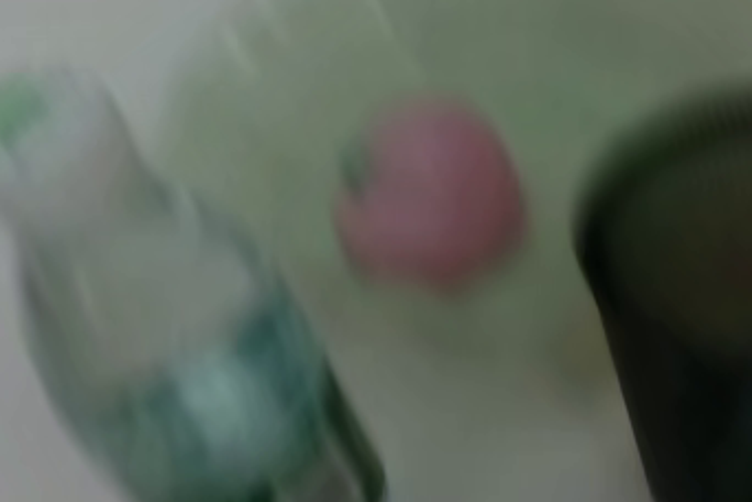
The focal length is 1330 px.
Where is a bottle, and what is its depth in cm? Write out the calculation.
Pixel: (181, 359)
Opposite edges: (60, 411), (262, 259)
Span in pixels = sqrt((262 - 60)**2 + (411 - 259)**2) = 253 px
True span ~ 5.7 cm
Distance = focal length * true span / span in pixels = 1330 * 5.7 / 253 = 30.0 cm
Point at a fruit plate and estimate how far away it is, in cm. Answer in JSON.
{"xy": [561, 23], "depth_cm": 49.4}
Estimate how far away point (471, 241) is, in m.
0.394
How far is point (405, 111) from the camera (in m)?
0.416
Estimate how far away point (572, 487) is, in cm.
36.0
